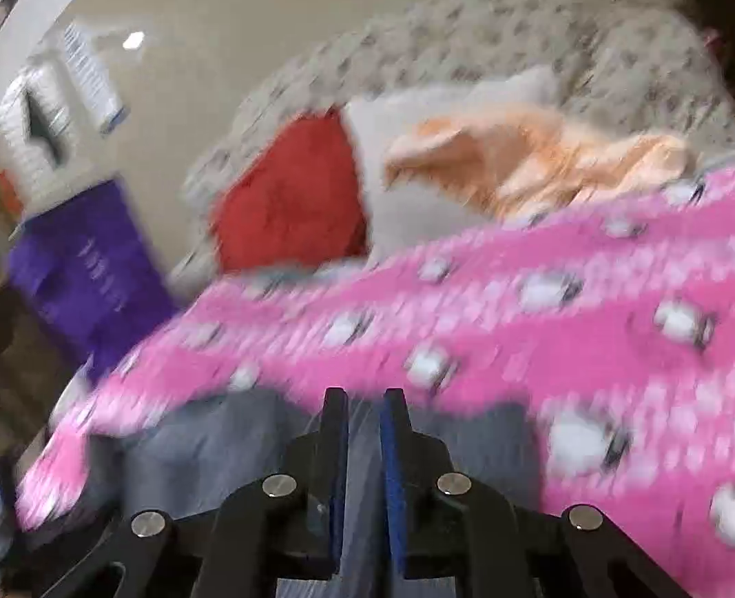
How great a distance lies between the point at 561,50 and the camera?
0.647m

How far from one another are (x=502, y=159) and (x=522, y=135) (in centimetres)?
4.7

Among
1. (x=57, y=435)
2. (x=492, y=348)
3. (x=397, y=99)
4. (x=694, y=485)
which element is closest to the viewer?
(x=694, y=485)

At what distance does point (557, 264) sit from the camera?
0.347 m

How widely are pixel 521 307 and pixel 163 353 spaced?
397 mm

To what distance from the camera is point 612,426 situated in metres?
0.220

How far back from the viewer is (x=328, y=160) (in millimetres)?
804

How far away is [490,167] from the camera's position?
568 millimetres

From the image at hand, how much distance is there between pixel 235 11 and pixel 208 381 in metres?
1.121

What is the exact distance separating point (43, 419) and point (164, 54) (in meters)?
1.537

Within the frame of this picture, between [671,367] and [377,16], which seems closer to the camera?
[671,367]

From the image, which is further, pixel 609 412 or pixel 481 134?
pixel 481 134

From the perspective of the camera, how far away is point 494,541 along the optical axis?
61 mm

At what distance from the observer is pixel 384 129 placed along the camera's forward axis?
72.6 centimetres

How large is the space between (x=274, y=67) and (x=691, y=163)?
1.083 meters

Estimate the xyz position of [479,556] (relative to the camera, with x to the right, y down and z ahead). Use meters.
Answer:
(0.018, 0.041, 0.057)

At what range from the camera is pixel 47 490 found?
0.402 metres

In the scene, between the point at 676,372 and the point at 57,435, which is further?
the point at 57,435

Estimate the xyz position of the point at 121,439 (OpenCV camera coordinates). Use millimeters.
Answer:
(-254, 147, 371)

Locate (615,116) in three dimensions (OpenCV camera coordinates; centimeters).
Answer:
(46.2, -33.4, 63.9)

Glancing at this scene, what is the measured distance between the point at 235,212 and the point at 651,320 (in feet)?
2.680

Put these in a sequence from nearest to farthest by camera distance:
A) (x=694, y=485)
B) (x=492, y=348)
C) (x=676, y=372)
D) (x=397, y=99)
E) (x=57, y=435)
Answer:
1. (x=694, y=485)
2. (x=676, y=372)
3. (x=492, y=348)
4. (x=57, y=435)
5. (x=397, y=99)

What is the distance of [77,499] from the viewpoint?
1.217 feet
